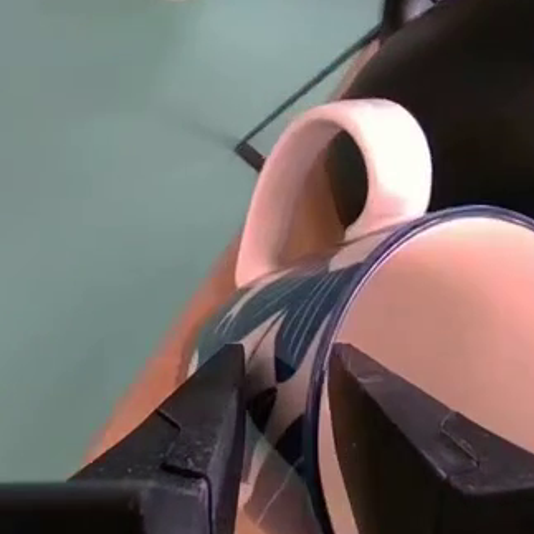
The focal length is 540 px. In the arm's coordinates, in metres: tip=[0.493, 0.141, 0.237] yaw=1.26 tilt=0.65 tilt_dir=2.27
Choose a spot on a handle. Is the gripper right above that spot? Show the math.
Handle: pixel (326, 176)
Going straight down, the gripper lands at: (120, 379)
Gap right in the image ≈ 0.016 m
Gap up in the image ≈ 0.051 m
Image right, in the arm's axes = (cos(yaw), sin(yaw)) = (cos(1.26), sin(1.26)) = (0.306, 0.952)
Image up, in the arm's axes = (-sin(yaw), cos(yaw)) = (-0.952, 0.306)
Move = gap right · image right + gap up · image up = 0.016 · (0.306, 0.952) + 0.051 · (-0.952, 0.306) = (-0.044, 0.031) m
New position = tip + move = (0.493, 0.141) + (-0.044, 0.031) = (0.449, 0.172) m
Length of the move = √((-0.044)² + 0.031²) = 0.054 m
Lined up (within 0.02 m)? 0.054 ≥ 0.02, so no
